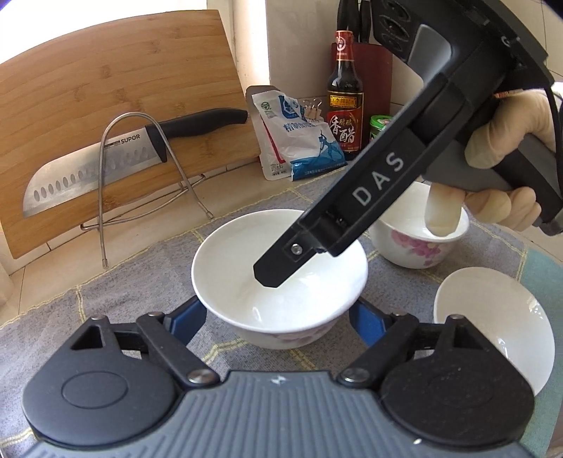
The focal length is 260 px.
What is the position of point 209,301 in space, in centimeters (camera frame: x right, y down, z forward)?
(-3.8, 3.5, 13.6)

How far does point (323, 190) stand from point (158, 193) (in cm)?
25.1

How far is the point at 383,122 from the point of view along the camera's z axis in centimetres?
41.2

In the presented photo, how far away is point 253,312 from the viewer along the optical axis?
168 millimetres

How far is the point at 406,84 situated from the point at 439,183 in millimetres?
475

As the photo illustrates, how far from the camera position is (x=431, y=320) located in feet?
0.604

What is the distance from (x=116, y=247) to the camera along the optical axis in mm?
281

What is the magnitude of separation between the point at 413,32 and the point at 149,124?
27.0 cm

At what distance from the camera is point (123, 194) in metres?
0.257

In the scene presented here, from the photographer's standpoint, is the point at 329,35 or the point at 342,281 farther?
the point at 329,35

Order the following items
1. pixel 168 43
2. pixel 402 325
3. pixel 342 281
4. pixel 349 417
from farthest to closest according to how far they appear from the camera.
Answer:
1. pixel 168 43
2. pixel 342 281
3. pixel 402 325
4. pixel 349 417

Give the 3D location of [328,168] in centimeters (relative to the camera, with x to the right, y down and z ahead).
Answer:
(8.1, -11.1, 41.5)

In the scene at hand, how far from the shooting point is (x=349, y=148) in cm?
45.4

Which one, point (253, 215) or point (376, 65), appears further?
point (376, 65)

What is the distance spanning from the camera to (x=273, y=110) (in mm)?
391

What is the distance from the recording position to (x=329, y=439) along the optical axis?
3.9cm

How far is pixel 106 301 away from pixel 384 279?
0.265 meters

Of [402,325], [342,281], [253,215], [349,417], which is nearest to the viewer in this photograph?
[349,417]

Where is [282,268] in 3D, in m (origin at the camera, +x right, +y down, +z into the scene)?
(0.002, 0.015, 0.120)

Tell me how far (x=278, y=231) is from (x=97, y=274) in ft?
0.697

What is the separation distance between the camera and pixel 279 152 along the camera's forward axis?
404 mm

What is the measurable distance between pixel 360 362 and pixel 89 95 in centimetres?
34.8

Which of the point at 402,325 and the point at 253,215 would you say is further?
the point at 253,215
